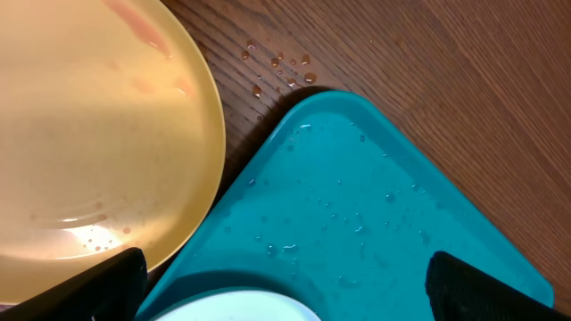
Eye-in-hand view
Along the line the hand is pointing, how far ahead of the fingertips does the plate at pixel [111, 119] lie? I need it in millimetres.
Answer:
Approx. 92 mm.
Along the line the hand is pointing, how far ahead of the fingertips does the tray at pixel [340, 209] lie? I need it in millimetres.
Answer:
Approx. 121 mm.
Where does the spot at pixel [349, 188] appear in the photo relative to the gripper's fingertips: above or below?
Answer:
In the photo, the spot at pixel [349, 188] is above the gripper's fingertips.
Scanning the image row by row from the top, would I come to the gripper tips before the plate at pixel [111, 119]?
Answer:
Nope.
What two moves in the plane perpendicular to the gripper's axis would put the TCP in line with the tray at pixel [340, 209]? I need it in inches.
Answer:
The gripper should go 1.7 in right and 2.6 in down.
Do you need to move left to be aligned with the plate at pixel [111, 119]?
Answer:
Yep.
